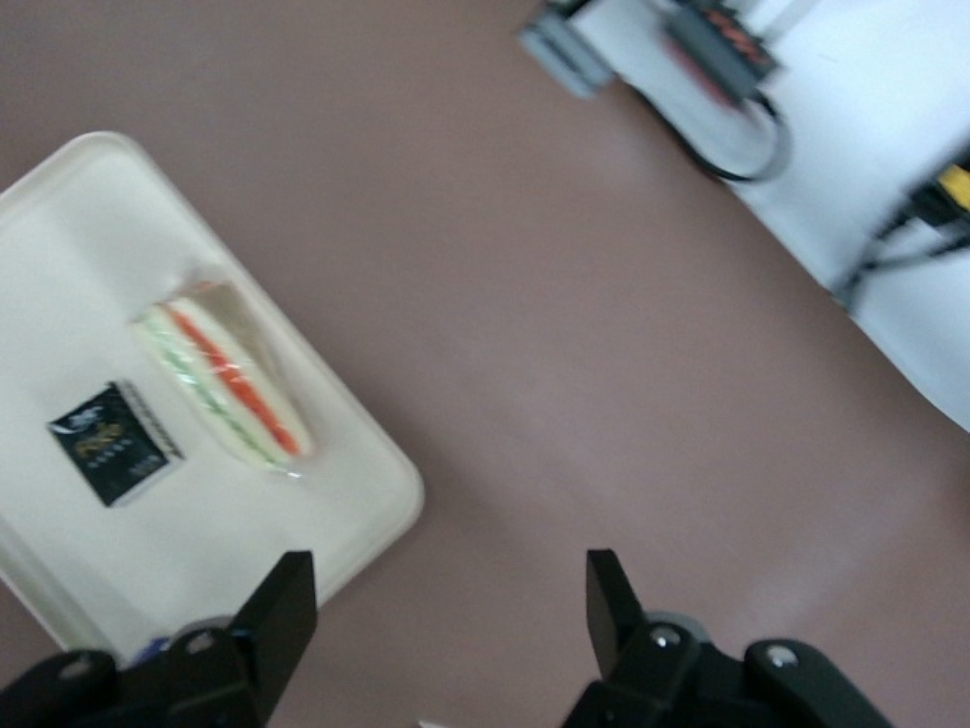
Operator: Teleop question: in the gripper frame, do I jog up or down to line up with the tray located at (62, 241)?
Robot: Up.
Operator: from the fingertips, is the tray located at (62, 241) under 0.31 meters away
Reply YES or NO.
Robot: NO.
